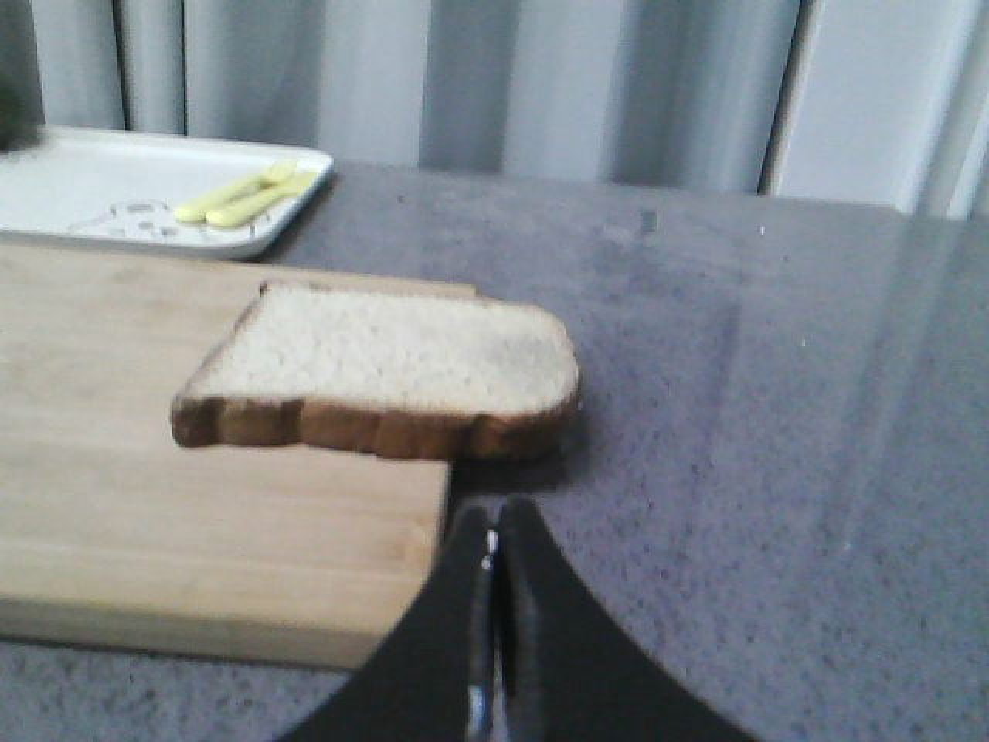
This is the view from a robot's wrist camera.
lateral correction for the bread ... 4 centimetres to the left
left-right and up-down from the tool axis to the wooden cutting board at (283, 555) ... 6 centimetres to the left, 6 centimetres down
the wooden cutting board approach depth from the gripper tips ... 8 centimetres
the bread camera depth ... 28 centimetres
